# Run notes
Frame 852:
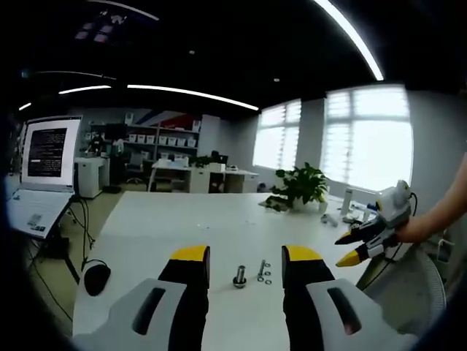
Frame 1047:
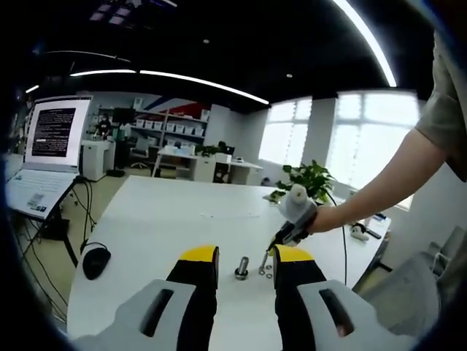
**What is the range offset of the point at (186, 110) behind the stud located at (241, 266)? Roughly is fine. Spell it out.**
four hundred sixty-one centimetres

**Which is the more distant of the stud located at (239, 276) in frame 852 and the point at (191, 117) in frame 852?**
the point at (191, 117) in frame 852

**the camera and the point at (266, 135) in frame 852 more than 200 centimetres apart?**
yep

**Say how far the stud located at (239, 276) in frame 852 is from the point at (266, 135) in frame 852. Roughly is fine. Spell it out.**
four hundred thirty-three centimetres

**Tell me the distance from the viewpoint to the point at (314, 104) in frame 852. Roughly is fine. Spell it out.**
two hundred seventy-seven centimetres

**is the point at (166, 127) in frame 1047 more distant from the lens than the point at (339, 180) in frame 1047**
yep

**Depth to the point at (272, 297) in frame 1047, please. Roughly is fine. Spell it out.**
twenty-nine centimetres

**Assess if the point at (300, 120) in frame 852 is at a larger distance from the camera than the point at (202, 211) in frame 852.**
yep

